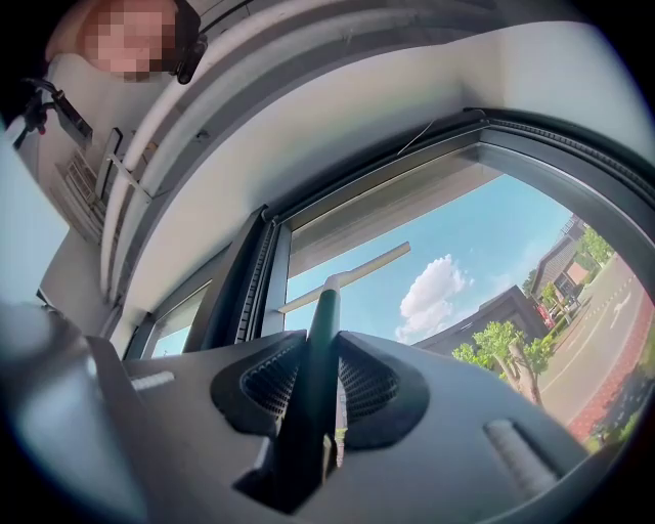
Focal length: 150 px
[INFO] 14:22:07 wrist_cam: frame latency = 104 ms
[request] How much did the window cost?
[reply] I can't tell the window's price from the photo.
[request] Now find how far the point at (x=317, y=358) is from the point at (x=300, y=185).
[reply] 0.501 m
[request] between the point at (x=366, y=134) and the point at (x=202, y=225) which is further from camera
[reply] the point at (x=202, y=225)
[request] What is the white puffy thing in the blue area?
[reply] It's a cloud in the sky.
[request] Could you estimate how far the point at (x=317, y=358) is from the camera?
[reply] 0.095 m
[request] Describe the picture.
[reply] A gripper holds a dark-handled tool with a pale crosspiece in front of a window overlooking a street, trees and buildings, with a person whose face is blurred at the upper left.
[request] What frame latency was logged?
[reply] The logged frame latency was 104 ms.
